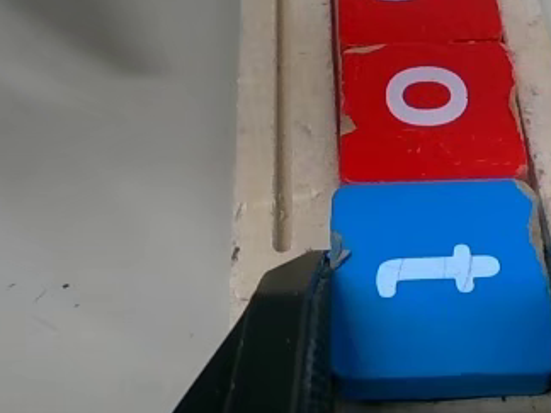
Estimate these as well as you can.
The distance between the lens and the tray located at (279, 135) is 5 inches.
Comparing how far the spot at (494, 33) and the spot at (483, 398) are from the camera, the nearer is the spot at (483, 398).
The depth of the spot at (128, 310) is 4 inches.
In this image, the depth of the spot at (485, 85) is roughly 4 inches.
